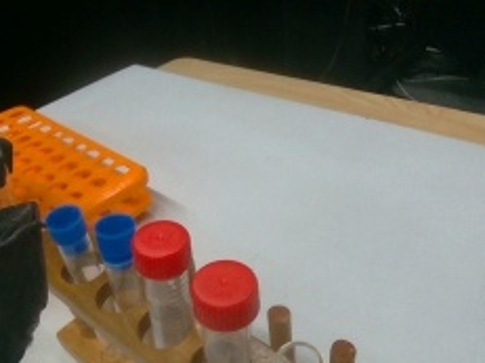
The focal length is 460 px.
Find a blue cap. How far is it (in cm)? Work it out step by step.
Position in the image: (116, 225)
Opposite edges: (115, 215), (115, 267)
Span in pixels = 267 - 215 = 52 px
Actual span ≈ 2.1 cm
Depth = focal length × actual span / span in pixels = 460 × 2.1 / 52 = 18.6 cm
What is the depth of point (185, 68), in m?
0.725
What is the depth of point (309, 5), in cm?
153.2
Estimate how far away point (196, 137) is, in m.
0.495
